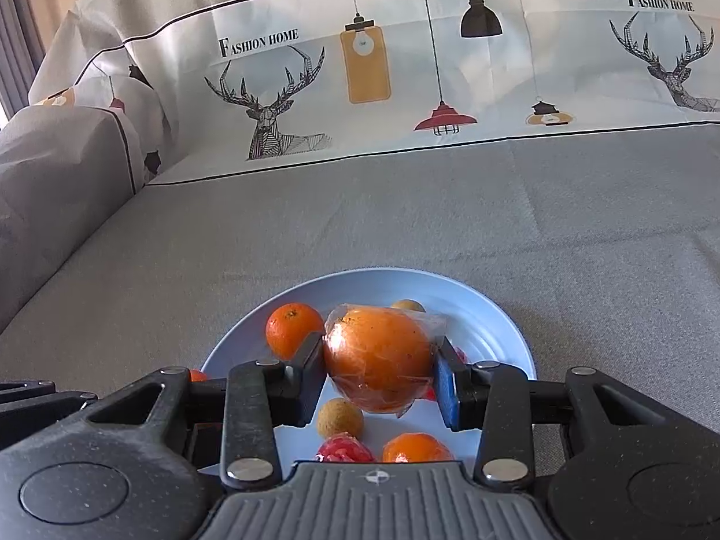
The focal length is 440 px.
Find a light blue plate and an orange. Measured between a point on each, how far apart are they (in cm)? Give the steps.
Light blue plate: pixel (480, 328), depth ≈ 25.9 cm
Orange: pixel (291, 323), depth ≈ 26.8 cm
Difference across the image ≈ 11.8 cm
Depth difference = 26.8 − 25.9 = 0.9 cm
Total distance = √(difference across the image² + depth difference²) = √(11.8² + 0.9²) = 11.8 cm
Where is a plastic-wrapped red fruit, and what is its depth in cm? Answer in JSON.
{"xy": [339, 448], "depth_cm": 19.4}
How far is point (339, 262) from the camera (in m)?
0.368
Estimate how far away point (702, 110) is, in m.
0.464
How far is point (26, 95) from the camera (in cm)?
74.8
